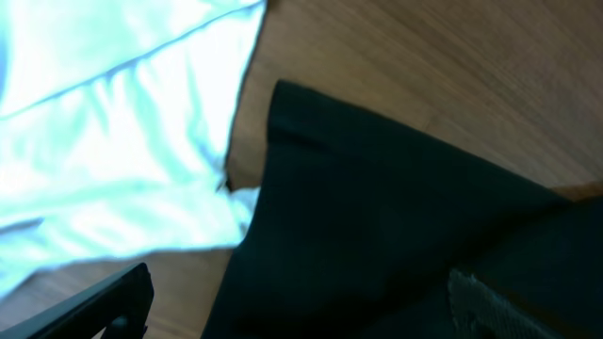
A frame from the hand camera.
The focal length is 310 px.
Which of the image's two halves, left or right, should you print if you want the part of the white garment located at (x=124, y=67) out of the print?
Right
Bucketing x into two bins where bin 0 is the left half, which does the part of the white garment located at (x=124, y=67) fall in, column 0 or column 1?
Column 0
